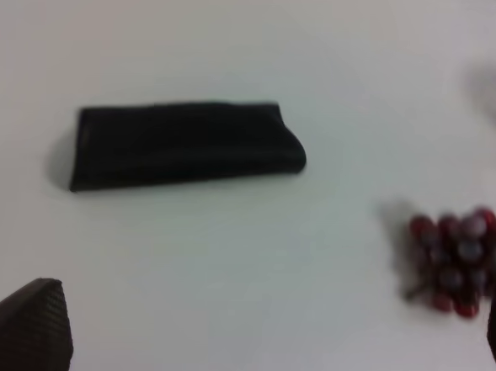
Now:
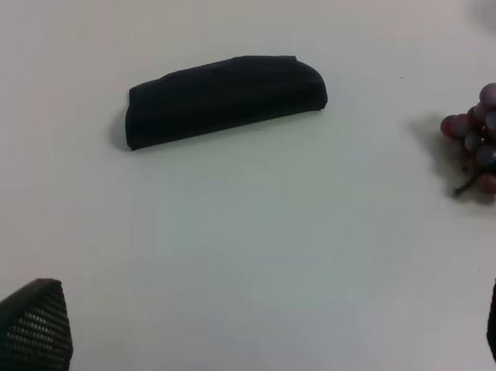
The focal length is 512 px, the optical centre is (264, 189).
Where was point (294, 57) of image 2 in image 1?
[277, 111]
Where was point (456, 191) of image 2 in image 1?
[408, 294]
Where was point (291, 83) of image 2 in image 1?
[272, 150]
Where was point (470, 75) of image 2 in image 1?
[447, 156]
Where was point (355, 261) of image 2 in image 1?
[302, 364]
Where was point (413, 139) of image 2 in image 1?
[379, 225]
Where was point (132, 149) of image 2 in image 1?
[73, 190]
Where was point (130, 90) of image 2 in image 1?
[82, 110]
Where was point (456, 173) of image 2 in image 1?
[413, 273]
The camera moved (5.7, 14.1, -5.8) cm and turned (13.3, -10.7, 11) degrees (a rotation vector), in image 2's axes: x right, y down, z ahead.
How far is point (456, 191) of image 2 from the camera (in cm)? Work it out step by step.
Match in image 1: (408, 294)
Lens distortion: small
Corrected for the turn = (408, 294) rotated by (-13.3, 10.7, -11) degrees = (568, 395)
Disparity in y = 395 - 191 = 204 px
Pixels from centre = 395 - 189 = 206 px
Depth = (focal length * move down - pixels from centre * move ahead) / disparity = (512 * 14.1 - 206 * (-5.8)) / 204 = (7219.2 - (-1194.8)) / 204 = 8414 / 204 = 41.2 cm
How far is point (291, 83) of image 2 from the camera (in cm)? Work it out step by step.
Match in image 1: (272, 150)
Lens distortion: small
Corrected for the turn = (272, 150) rotated by (-13.3, 10.7, -11) degrees = (373, 259)
Disparity in y = 259 - 83 = 176 px
Pixels from centre = 259 - 189 = 70 px
Depth = (focal length * move down - pixels from centre * move ahead) / disparity = (512 * 14.1 - 70 * (-5.8)) / 176 = (7219.2 - (-406)) / 176 = 7625.2 / 176 = 43.3 cm
